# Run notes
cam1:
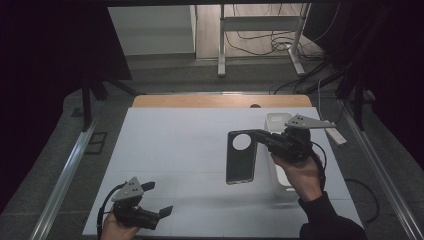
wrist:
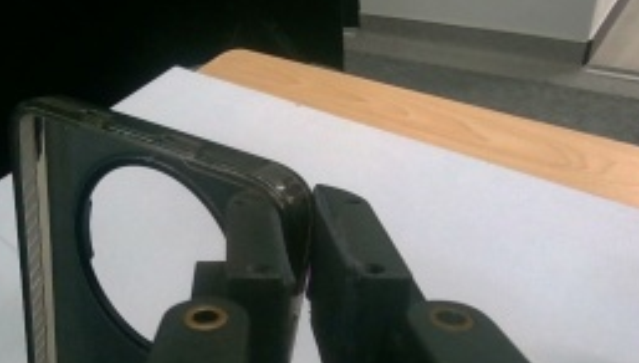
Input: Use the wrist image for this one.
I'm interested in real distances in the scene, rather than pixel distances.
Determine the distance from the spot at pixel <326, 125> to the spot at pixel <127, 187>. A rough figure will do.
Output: 20 centimetres
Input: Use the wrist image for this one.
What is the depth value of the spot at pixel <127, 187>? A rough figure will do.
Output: 49 centimetres
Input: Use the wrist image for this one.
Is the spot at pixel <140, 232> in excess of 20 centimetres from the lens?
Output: Yes
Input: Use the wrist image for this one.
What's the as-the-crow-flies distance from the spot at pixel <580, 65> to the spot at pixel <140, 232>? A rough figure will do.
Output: 161 centimetres
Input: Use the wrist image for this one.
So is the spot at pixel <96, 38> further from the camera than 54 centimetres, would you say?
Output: Yes
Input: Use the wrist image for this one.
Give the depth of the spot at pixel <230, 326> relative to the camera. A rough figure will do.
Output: 7 centimetres
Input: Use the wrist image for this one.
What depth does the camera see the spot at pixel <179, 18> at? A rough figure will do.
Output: 139 centimetres
